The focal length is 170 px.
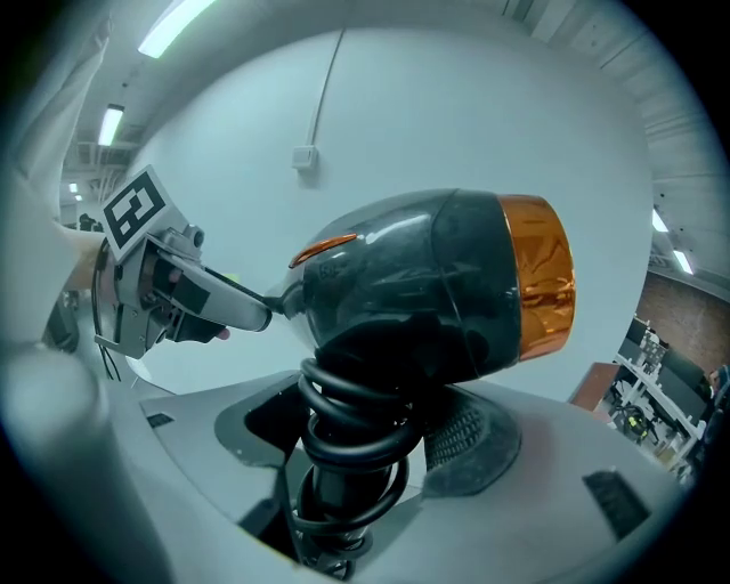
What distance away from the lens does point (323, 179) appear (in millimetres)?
587

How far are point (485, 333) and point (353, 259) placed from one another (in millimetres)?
70

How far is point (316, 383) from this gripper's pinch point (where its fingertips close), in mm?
26

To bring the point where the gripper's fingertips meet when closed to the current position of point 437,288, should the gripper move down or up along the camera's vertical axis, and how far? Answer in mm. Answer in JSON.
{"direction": "up", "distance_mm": 54}

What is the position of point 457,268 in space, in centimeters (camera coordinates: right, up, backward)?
(3.8, 0.9, -6.4)

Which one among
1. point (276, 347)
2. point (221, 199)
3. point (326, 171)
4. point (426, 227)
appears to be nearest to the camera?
point (426, 227)

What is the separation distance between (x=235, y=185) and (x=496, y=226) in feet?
3.515

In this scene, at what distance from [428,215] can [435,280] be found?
3.0cm

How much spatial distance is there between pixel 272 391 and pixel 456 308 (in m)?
0.095

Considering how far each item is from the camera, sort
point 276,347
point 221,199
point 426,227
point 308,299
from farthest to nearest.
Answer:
1. point 221,199
2. point 276,347
3. point 308,299
4. point 426,227

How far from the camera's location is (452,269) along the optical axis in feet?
0.214

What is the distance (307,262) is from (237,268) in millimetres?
972

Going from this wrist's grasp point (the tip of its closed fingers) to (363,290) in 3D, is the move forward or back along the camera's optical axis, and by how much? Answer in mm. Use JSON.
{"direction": "back", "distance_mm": 29}

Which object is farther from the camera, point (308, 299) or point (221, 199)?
point (221, 199)

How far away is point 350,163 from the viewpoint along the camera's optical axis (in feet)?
1.801

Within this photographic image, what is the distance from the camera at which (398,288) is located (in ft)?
0.237

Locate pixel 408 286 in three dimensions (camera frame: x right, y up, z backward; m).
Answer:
(0.019, 0.002, -0.071)

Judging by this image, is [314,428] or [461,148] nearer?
[314,428]

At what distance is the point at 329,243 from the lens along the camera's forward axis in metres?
0.089

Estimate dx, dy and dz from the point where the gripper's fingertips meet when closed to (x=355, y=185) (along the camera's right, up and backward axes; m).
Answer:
(-0.025, 0.438, -0.464)

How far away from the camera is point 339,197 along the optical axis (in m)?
0.596

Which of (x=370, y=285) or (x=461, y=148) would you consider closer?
(x=370, y=285)

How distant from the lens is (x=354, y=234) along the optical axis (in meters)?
0.083

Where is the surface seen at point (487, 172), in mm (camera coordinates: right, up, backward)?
(426, 409, -450)

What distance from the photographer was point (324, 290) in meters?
0.087

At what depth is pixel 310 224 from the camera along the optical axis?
2.131ft

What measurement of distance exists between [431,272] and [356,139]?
712 millimetres
